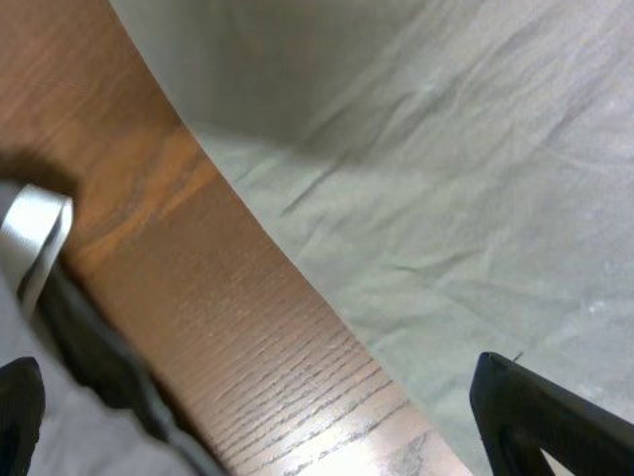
1. How far should I advance the hand so its fingertips are level with the grey cloth seen at [438, 131] in cm?
14.0
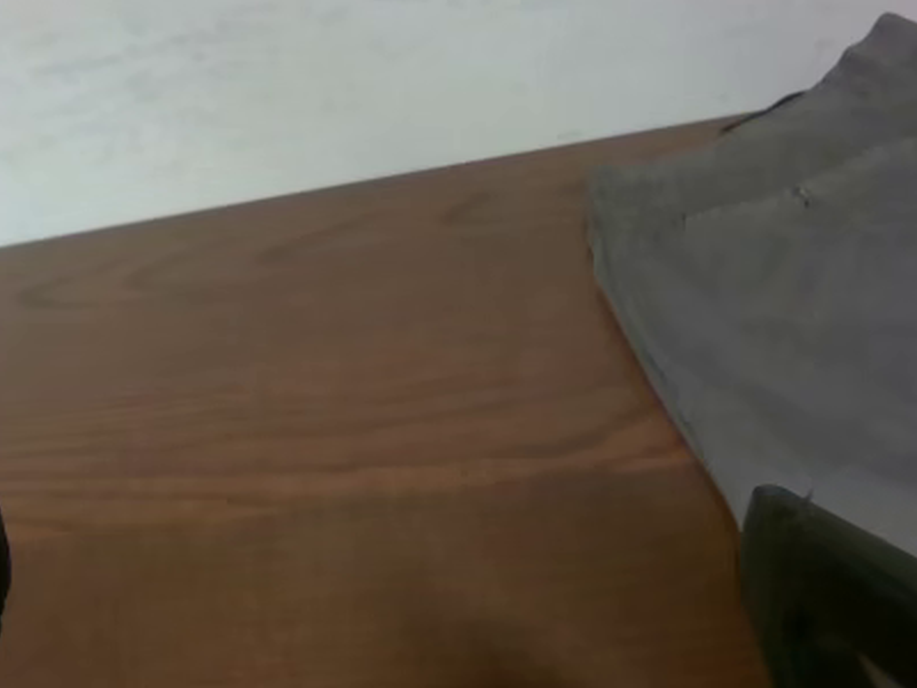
2. How far should I advance the hand so its fingertips are level with the grey cloth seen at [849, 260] in cm?
24.3
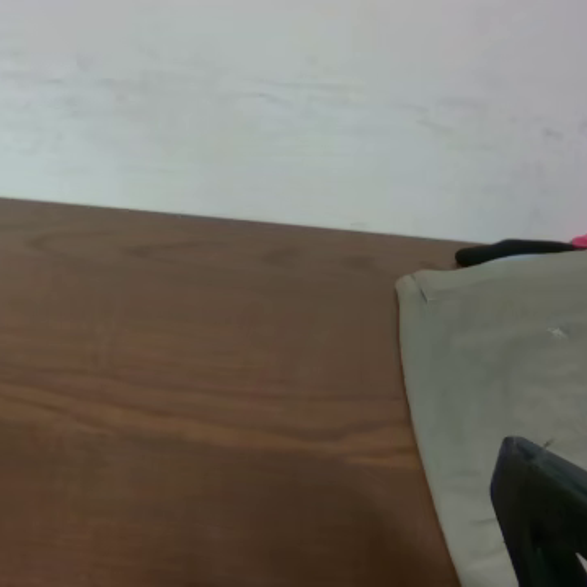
3. How far should I advance the hand so its fingertips are level with the grey cloth seen at [579, 351] in cm?
23.8
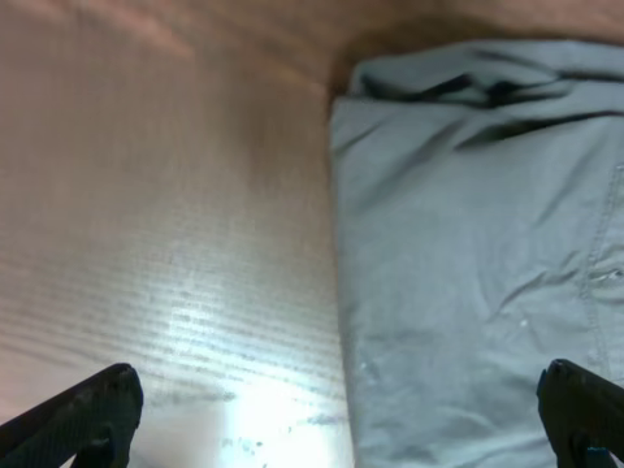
4. How far should I advance the hand so its fingertips are level with the grey cloth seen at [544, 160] in cm?
15.6
